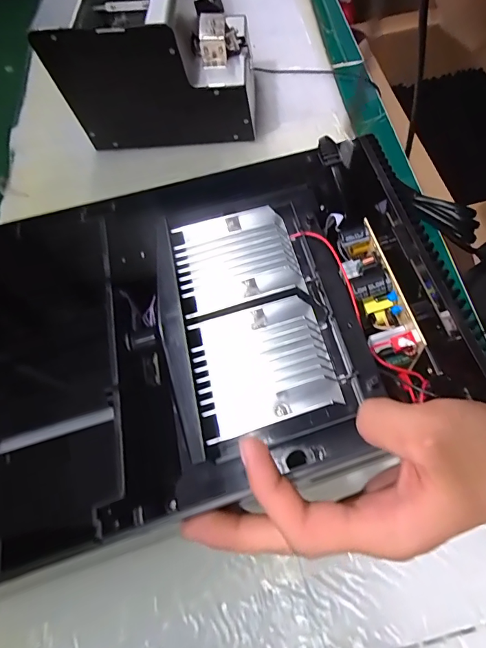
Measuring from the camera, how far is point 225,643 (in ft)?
0.977

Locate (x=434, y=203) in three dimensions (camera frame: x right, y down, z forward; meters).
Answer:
(0.184, -0.117, 0.360)

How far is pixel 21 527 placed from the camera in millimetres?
350

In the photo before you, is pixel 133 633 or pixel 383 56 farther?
pixel 383 56

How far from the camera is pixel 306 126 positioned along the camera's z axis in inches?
18.11

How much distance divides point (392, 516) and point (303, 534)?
1.44 inches

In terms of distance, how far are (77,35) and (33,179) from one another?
16.4 centimetres

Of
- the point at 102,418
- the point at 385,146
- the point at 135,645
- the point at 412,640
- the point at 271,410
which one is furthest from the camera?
the point at 385,146

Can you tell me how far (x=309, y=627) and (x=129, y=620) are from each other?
0.113 m

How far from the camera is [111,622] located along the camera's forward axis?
31.5cm

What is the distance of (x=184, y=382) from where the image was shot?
0.237m

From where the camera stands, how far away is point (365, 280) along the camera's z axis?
0.885 feet

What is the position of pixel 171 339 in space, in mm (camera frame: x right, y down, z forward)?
(-35, 5, 247)

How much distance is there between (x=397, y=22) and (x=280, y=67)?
2.635 feet

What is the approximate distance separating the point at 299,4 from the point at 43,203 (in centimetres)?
45.4

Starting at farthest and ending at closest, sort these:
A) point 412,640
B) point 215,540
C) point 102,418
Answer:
point 102,418, point 412,640, point 215,540

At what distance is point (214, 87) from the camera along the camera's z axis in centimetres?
39.9

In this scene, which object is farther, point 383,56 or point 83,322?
point 383,56

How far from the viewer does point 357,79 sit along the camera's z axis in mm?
480

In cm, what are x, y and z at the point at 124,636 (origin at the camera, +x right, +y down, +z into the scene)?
(-6.6, 18.6, 31.1)

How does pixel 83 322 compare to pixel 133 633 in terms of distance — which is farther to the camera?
pixel 83 322

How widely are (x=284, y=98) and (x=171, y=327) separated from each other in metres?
0.375

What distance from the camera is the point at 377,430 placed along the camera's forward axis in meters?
0.189
